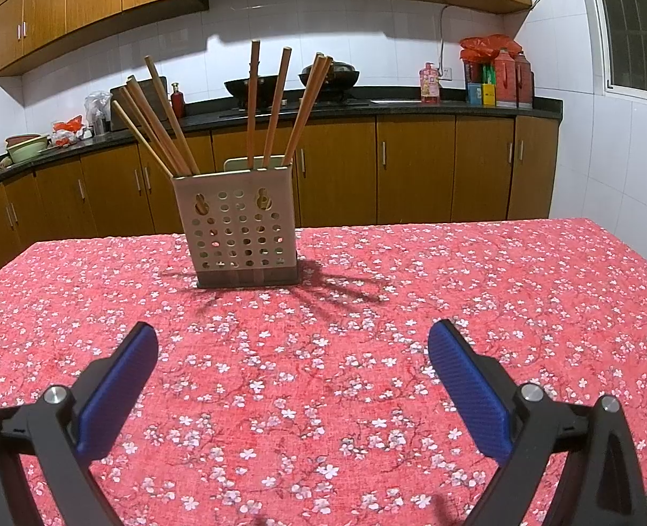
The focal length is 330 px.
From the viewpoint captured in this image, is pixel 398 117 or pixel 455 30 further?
pixel 455 30

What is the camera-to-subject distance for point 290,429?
22.0 centimetres

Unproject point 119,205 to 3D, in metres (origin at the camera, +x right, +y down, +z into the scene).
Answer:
(-1.043, -0.278, 1.433)

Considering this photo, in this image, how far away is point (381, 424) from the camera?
222 millimetres

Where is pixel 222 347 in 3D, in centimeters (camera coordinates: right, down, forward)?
(-9.4, 8.2, 29.6)

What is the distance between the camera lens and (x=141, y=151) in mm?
1322

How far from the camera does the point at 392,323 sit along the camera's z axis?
1.062 feet

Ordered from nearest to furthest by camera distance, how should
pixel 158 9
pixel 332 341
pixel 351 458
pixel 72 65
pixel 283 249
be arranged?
1. pixel 351 458
2. pixel 332 341
3. pixel 283 249
4. pixel 158 9
5. pixel 72 65

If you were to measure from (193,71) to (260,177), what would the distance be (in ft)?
6.041

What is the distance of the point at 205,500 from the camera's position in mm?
163

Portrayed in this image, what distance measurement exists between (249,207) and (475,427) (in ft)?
1.019

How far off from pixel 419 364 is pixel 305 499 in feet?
0.496

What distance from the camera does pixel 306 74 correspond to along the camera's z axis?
148.5 centimetres

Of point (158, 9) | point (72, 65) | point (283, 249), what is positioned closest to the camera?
point (283, 249)

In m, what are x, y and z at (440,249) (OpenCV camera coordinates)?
(0.172, -0.018, 0.460)

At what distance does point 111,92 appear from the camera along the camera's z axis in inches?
61.66

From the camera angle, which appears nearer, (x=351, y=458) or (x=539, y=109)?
(x=351, y=458)

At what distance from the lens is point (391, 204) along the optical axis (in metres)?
1.584

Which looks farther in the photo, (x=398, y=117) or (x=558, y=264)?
(x=398, y=117)

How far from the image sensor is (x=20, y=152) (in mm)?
1364

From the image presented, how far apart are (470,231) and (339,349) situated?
338mm

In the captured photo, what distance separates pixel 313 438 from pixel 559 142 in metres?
2.066

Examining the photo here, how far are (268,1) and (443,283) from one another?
1979mm
